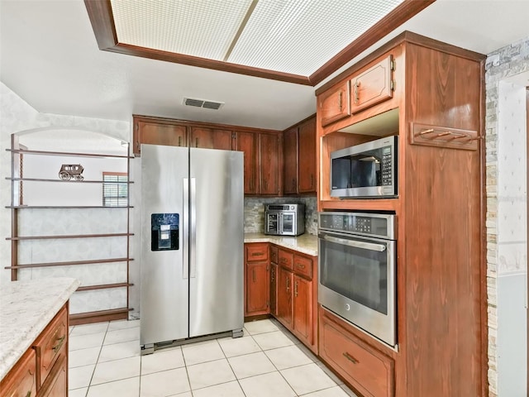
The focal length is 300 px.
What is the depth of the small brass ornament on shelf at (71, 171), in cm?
324.8
